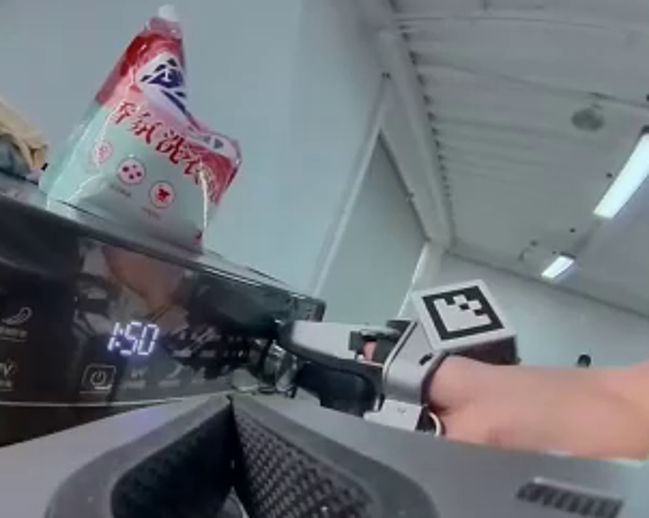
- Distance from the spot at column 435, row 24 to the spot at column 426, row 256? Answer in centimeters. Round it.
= 407
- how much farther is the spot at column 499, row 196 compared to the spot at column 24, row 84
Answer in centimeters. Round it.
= 323
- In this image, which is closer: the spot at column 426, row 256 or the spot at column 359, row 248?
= spot at column 359, row 248
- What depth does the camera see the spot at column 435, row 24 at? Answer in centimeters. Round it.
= 180
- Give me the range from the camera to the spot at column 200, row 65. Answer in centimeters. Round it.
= 91
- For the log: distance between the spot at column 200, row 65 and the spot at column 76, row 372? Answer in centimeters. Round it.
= 109
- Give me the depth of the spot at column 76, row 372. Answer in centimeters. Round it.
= 12
